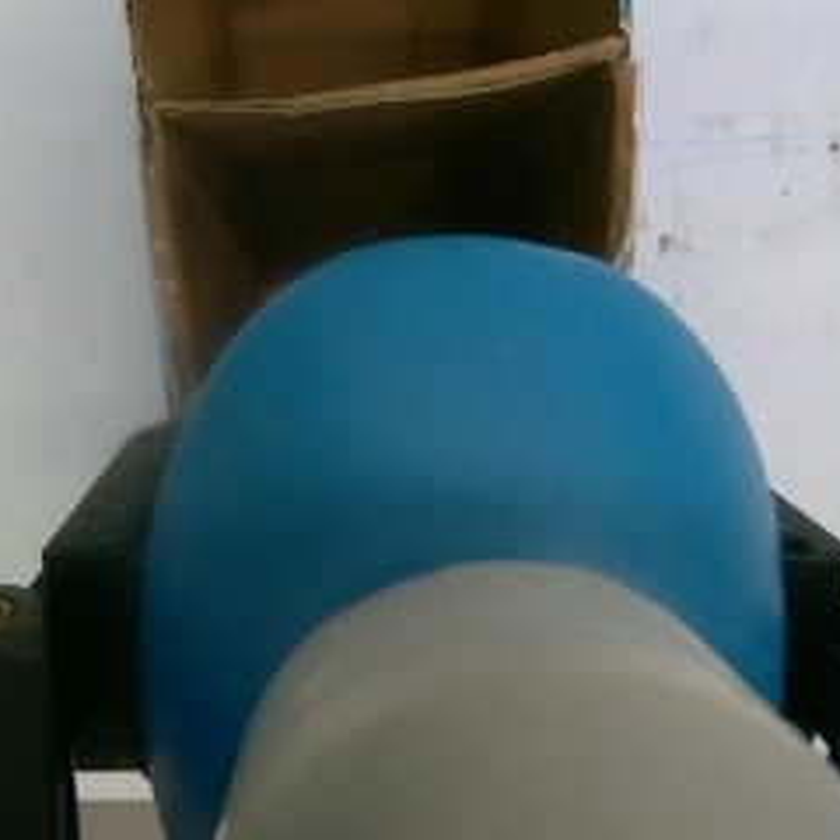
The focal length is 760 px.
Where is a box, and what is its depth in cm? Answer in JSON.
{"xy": [278, 103], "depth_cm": 15.5}
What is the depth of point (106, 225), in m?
0.32
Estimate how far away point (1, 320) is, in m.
0.33
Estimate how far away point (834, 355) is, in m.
0.32
